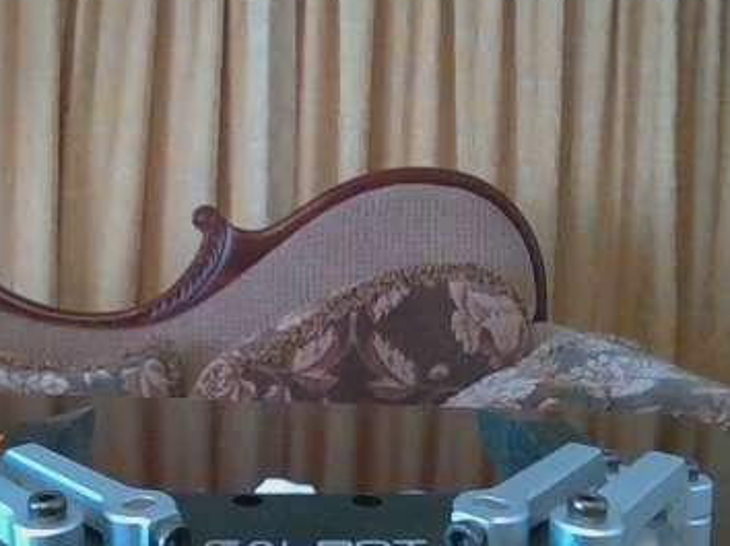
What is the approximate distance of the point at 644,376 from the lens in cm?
142.7

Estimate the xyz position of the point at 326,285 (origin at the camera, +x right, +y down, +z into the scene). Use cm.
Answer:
(-9.2, 2.7, 186.7)

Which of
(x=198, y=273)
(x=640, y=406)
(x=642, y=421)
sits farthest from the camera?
(x=198, y=273)

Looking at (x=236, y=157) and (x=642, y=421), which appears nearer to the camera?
(x=642, y=421)

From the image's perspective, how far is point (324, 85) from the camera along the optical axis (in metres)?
2.460

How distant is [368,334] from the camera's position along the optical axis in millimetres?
1683

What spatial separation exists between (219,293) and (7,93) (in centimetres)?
101.9

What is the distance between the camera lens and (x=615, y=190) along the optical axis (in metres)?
2.631

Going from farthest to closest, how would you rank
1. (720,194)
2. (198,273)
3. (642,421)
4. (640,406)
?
1. (720,194)
2. (198,273)
3. (640,406)
4. (642,421)

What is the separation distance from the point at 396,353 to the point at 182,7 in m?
1.328

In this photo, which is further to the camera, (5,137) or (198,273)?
(5,137)

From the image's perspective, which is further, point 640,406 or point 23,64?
point 23,64

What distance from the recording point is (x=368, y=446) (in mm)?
633

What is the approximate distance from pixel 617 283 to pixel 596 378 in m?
1.240

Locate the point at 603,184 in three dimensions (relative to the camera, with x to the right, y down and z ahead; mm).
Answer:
(726, -278, 2617)

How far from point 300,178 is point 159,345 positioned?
2.872 ft

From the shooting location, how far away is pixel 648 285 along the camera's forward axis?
2.602 meters

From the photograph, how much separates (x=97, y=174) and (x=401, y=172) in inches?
38.58

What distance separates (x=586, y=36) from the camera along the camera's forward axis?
2558 mm

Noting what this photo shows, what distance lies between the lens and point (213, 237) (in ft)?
6.275

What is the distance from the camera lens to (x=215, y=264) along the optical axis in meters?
1.921

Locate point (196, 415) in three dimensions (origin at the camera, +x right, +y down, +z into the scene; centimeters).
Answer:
(-14.3, 12.0, 67.5)

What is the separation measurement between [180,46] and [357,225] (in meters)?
0.901
